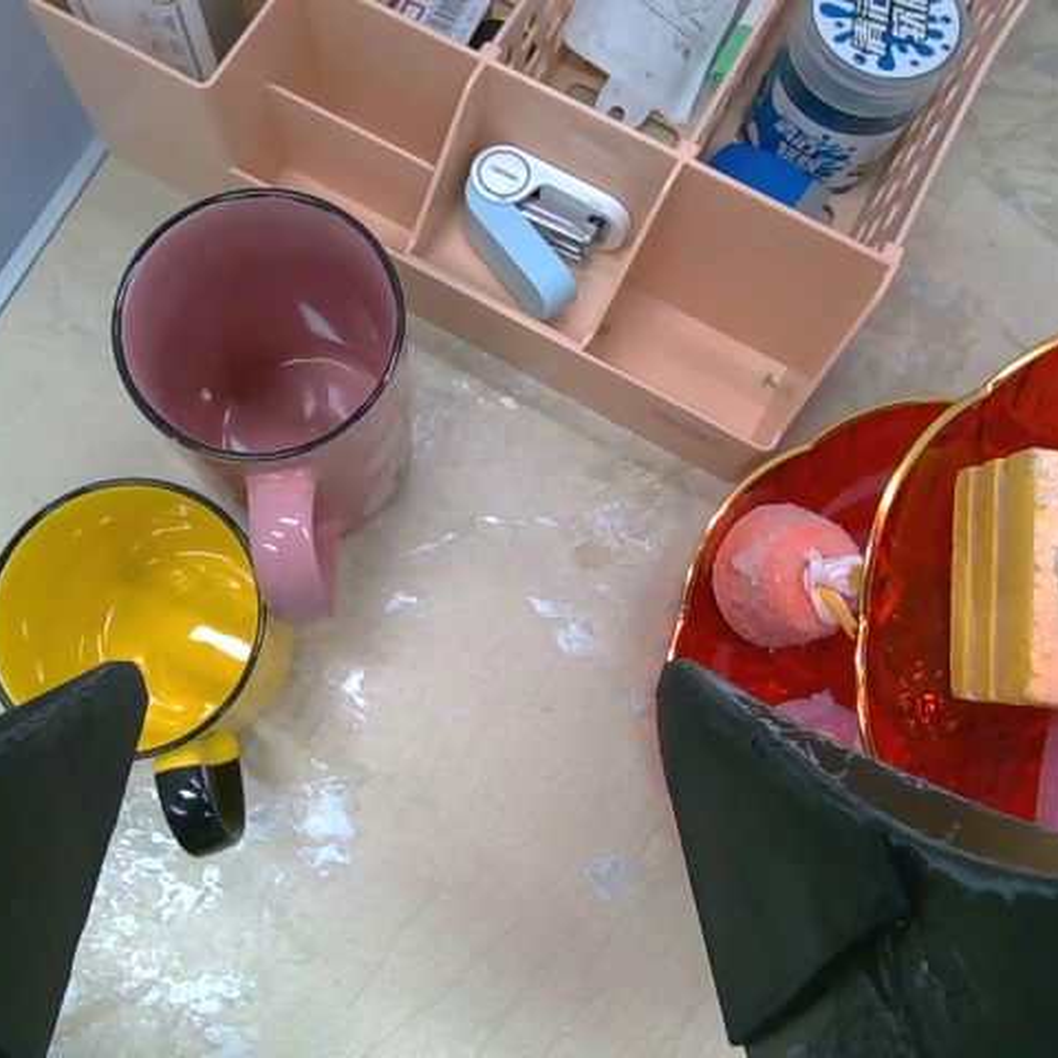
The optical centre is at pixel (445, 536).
What translation vector, in centimeters, points from the camera to the stapler? Axes: x right, y up, z backward.
(3.7, 12.6, -34.0)
